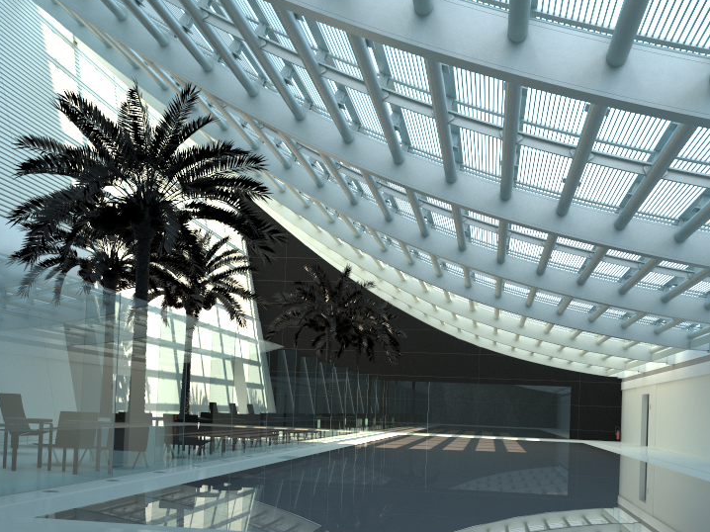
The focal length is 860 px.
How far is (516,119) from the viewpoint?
10787mm

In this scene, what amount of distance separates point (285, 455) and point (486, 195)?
8.35 meters

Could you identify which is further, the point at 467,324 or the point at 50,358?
the point at 467,324

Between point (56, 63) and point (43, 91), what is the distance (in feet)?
6.20

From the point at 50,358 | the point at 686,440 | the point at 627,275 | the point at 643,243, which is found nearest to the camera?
the point at 50,358

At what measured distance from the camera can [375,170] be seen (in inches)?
593

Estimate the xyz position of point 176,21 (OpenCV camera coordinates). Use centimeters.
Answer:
(-278, -376, 1408)

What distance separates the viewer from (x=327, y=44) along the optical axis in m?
12.1

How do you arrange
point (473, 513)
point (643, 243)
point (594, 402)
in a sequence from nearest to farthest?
point (473, 513), point (643, 243), point (594, 402)

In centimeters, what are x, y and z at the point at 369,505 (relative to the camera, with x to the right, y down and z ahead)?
(17, 289, 1013)

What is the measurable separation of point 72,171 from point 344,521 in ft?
34.0

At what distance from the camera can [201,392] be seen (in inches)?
620

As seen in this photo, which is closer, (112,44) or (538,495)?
(538,495)

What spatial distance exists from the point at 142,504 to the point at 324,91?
654 cm

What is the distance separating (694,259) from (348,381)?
19473 millimetres

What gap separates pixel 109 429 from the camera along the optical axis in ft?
39.1

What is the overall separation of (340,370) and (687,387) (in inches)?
469

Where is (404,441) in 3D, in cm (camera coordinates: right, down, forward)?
(190, 666, 3223)

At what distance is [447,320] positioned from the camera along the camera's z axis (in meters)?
38.7

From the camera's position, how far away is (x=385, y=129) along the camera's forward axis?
43.5 feet

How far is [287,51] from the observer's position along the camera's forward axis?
12493 millimetres

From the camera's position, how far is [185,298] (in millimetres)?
27750
